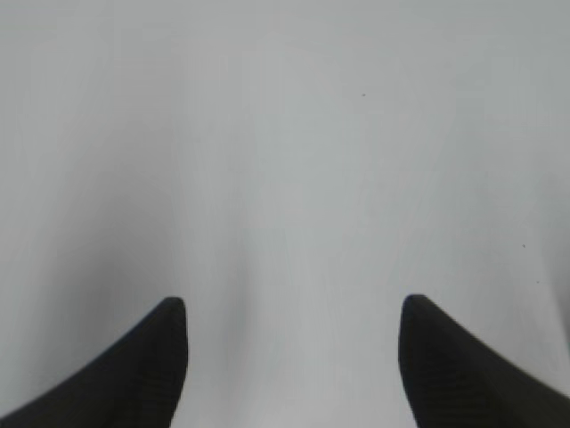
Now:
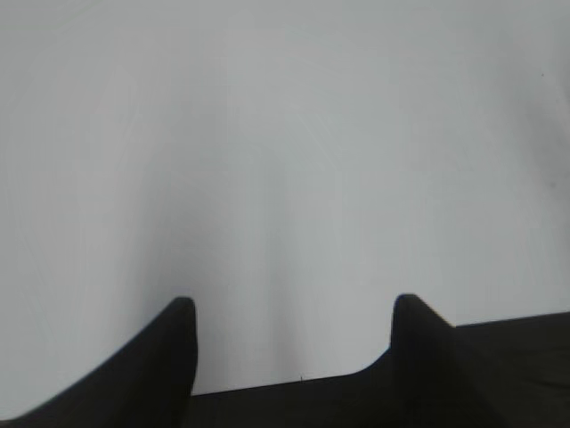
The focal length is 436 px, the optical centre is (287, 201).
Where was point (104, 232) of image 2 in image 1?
out of view
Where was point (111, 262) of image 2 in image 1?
out of view
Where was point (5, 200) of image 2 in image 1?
out of view
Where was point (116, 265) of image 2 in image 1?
out of view
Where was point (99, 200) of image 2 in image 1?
out of view
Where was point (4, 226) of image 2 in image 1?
out of view
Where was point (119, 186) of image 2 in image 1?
out of view
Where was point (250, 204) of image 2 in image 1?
out of view
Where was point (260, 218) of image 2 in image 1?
out of view
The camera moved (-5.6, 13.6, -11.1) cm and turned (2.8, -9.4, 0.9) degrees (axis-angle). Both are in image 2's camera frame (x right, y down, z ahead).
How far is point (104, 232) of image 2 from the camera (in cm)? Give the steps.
In image 1: out of view, so can't triangulate
Depth ≈ 26.8 cm
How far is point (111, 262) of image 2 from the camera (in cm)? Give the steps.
In image 1: out of view, so can't triangulate
Depth ≈ 26.1 cm
